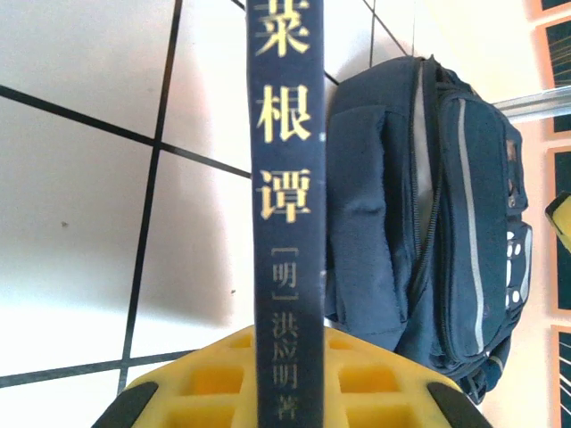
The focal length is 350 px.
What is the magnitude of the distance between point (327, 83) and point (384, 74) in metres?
0.04

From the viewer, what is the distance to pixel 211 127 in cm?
19.1

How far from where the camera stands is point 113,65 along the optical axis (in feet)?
0.50

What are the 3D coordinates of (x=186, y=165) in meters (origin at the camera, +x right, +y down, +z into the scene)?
(-0.049, -0.026, 0.179)

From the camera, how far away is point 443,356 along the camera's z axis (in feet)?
0.94

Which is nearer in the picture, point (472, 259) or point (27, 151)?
point (27, 151)

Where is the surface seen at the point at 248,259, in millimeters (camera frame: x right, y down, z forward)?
(-21, 25, 210)

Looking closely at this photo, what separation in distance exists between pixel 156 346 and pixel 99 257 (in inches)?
2.00

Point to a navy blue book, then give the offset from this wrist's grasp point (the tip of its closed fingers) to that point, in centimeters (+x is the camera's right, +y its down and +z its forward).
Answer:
(283, 179), offset (-0.1, -3.9, -4.3)

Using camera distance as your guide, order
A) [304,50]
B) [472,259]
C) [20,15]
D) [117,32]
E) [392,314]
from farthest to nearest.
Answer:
[472,259], [392,314], [117,32], [20,15], [304,50]

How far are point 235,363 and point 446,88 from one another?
30.1 centimetres

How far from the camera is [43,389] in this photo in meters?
0.13

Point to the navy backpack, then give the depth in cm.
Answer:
[428,206], 24.2 cm

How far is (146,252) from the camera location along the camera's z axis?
0.532 feet

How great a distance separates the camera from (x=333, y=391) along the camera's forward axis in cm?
6.1

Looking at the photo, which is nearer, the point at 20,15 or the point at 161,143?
the point at 20,15

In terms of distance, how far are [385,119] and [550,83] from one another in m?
0.66

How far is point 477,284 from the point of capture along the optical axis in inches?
11.84

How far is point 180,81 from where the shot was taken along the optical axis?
177mm
